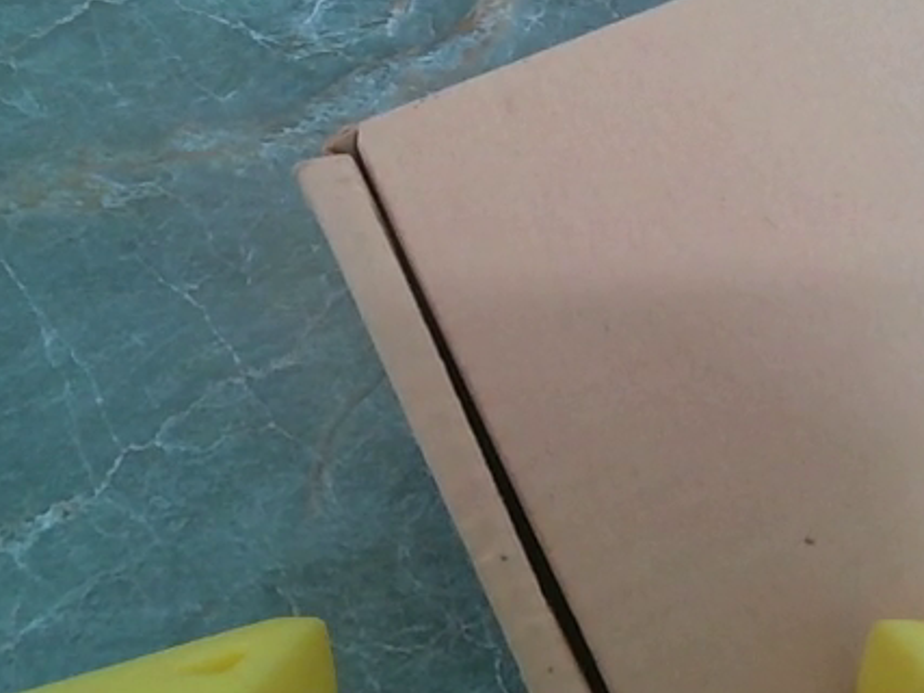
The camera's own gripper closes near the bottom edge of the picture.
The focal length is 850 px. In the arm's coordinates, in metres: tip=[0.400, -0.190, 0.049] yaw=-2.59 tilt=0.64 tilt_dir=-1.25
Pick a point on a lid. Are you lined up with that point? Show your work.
Lid: pixel (836, 343)
Going straight down, the gripper lands at: (597, 659)
Gap right in the picture ≈ 0.027 m
Gap up in the picture ≈ 0.035 m
Picture right, in the arm's axes = (cos(yaw), sin(yaw)) = (cos(-2.59), sin(-2.59)) = (-0.852, -0.524)
Picture up, in the arm's axes = (-sin(yaw), cos(yaw)) = (0.524, -0.852)
Move = gap right × picture right + gap up × picture up = 0.027 × (-0.852, -0.524) + 0.035 × (0.524, -0.852) = (-0.005, -0.044) m
New position = tip + move = (0.400, -0.190) + (-0.005, -0.044) = (0.395, -0.234) m
Distance to move = √((-0.005)² + (-0.044)²) = 0.044 m
Lined up (within 0.02 m)? 0.044 ≥ 0.02, so no
